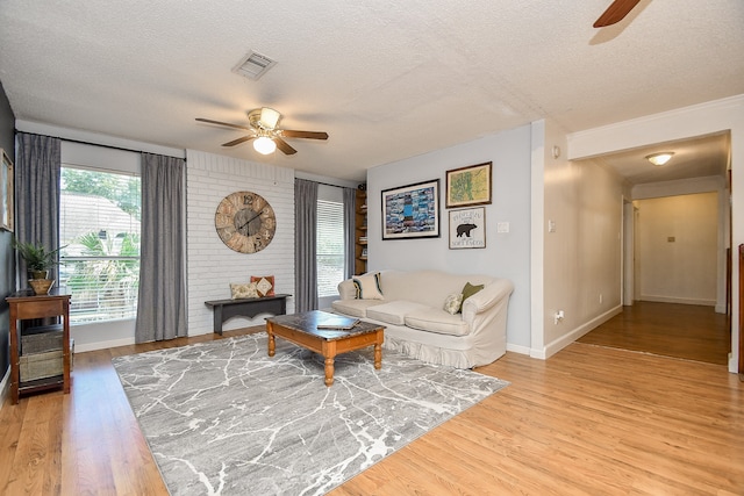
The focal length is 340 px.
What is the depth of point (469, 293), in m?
3.801
